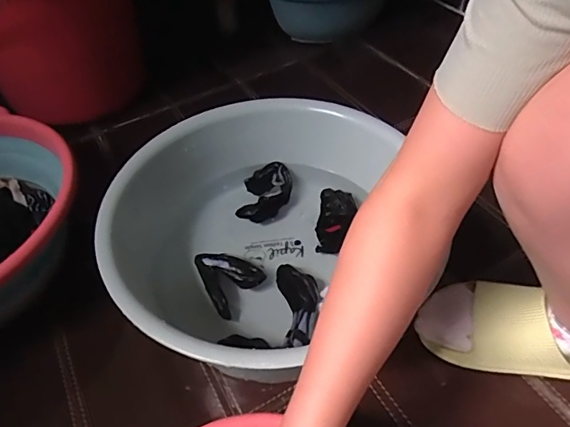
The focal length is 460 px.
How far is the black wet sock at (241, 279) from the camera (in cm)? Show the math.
Endpoints: (194, 259), (266, 277)
Real size: about 9.3 cm
Apparent size = sqrt((266 - 194)^2 + (277 - 259)^2) = 74 px
Distance = focal length * real size / apparent size = 460 * 9.3 / 74 = 57.8 cm
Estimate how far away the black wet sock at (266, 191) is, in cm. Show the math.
Endpoints: (275, 161), (257, 223)
Real size: about 9.5 cm
Apparent size = sqrt((275 - 257)^2 + (223 - 161)^2) = 65 px
Distance = focal length * real size / apparent size = 460 * 9.5 / 65 = 67.2 cm
